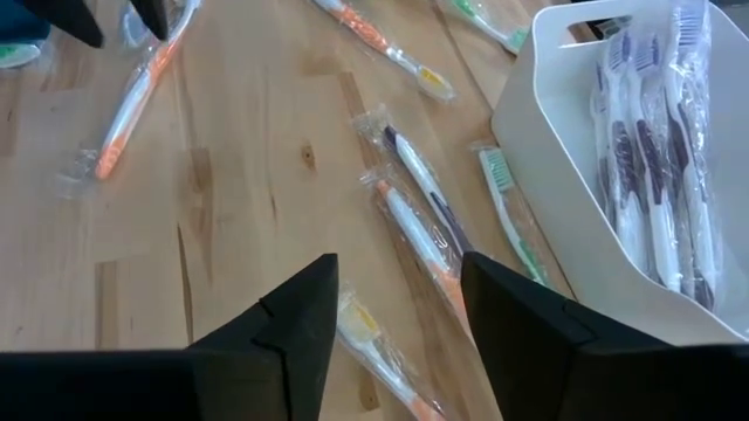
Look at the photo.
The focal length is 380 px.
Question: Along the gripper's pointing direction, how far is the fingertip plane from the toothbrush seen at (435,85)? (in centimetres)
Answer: 20 cm

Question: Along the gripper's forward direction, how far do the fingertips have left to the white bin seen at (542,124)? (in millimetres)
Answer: 123 mm

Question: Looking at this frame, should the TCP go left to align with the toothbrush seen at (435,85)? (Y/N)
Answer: N

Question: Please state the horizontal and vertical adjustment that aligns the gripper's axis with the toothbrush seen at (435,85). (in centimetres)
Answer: right 4 cm / up 4 cm

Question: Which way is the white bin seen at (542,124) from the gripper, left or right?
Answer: right

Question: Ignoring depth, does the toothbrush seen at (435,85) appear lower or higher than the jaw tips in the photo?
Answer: higher

